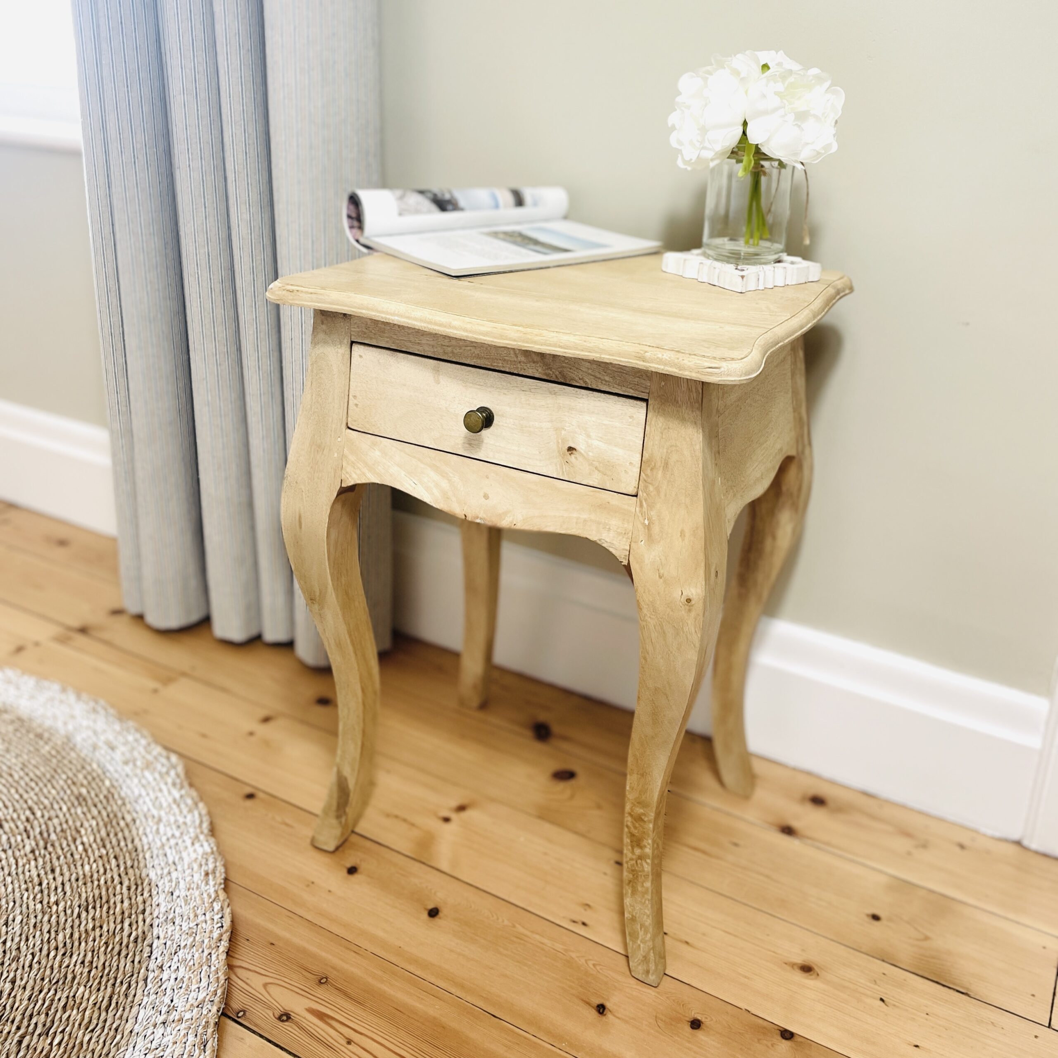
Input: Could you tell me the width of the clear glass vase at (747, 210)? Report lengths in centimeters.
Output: Around 6.7cm
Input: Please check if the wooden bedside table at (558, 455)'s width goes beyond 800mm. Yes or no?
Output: No
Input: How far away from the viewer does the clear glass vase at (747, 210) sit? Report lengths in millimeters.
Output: Around 1198mm
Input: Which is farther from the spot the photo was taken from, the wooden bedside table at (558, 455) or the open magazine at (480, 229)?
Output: The open magazine
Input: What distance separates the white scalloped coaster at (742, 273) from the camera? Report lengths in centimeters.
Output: Around 116.3cm
